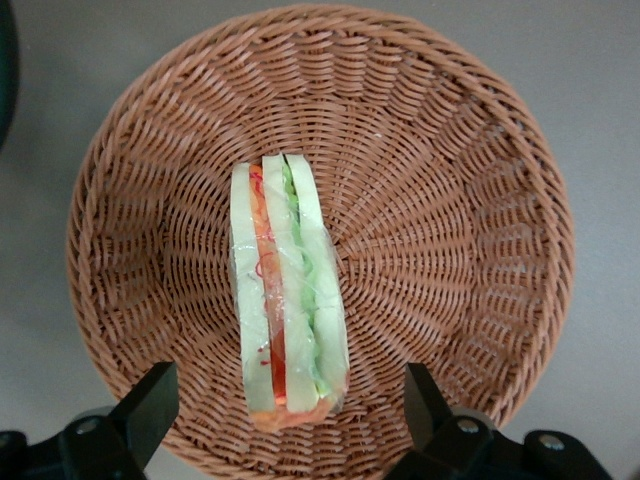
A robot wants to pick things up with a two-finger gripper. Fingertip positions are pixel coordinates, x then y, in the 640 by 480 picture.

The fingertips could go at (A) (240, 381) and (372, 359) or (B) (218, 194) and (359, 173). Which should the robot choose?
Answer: A

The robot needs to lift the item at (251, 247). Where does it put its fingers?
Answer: [[209, 338], [384, 316]]

